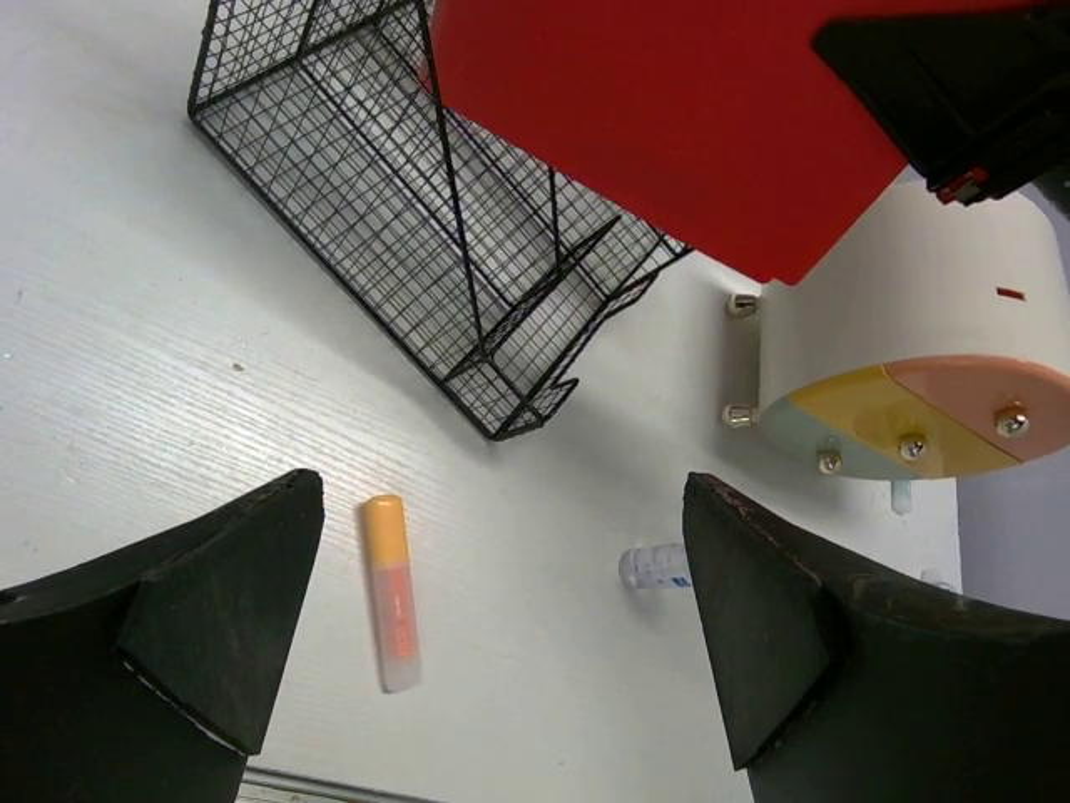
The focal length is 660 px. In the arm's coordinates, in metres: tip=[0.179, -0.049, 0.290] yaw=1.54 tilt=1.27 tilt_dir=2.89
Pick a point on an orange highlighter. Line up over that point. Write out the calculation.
Orange highlighter: pixel (385, 511)
Going straight down, the gripper lands at: (236, 563)
Error right in the picture ≈ 0.081 m
Error up in the picture ≈ 0.036 m
Picture right, in the arm's axes = (cos(yaw), sin(yaw)) = (cos(1.54), sin(1.54)) = (0.031, 1.000)
Picture up, in the arm's axes = (-sin(yaw), cos(yaw)) = (-1.000, 0.031)
Move = error right × picture right + error up × picture up = 0.081 × (0.031, 1.000) + 0.036 × (-1.000, 0.031) = (-0.033, 0.082) m
Goal = tip + move = (0.179, -0.049) + (-0.033, 0.082) = (0.146, 0.033) m
Distance to move = √((-0.033)² + 0.082²) = 0.088 m
Lined up before moving (within 0.02 m)? 0.088 ≥ 0.02, so no
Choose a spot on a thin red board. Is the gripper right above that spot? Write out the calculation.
Thin red board: pixel (692, 109)
Going straight down, the gripper lands at: (236, 563)
Error right in the picture ≈ 0.137 m
Error up in the picture ≈ 0.209 m
Picture right, in the arm's axes = (cos(yaw), sin(yaw)) = (cos(1.54), sin(1.54)) = (0.031, 1.000)
Picture up, in the arm's axes = (-sin(yaw), cos(yaw)) = (-1.000, 0.031)
Move = error right × picture right + error up × picture up = 0.137 × (0.031, 1.000) + 0.209 × (-1.000, 0.031) = (-0.205, 0.143) m
Goal = tip + move = (0.179, -0.049) + (-0.205, 0.143) = (-0.026, 0.094) m
Distance to move = √((-0.205)² + 0.143²) = 0.250 m
Lined up (within 0.02 m)? 0.250 ≥ 0.02, so no
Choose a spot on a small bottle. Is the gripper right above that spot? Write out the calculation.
Small bottle: pixel (647, 567)
Going straight down, the gripper lands at: (236, 563)
Error right in the picture ≈ 0.286 m
Error up in the picture ≈ 0.008 m
Picture right, in the arm's axes = (cos(yaw), sin(yaw)) = (cos(1.54), sin(1.54)) = (0.031, 1.000)
Picture up, in the arm's axes = (-sin(yaw), cos(yaw)) = (-1.000, 0.031)
Move = error right × picture right + error up × picture up = 0.286 × (0.031, 1.000) + 0.008 × (-1.000, 0.031) = (0.001, 0.286) m
Goal = tip + move = (0.179, -0.049) + (0.001, 0.286) = (0.180, 0.237) m
Distance to move = √(0.001² + 0.286²) = 0.286 m
Lined up (within 0.02 m)? 0.286 ≥ 0.02, so no
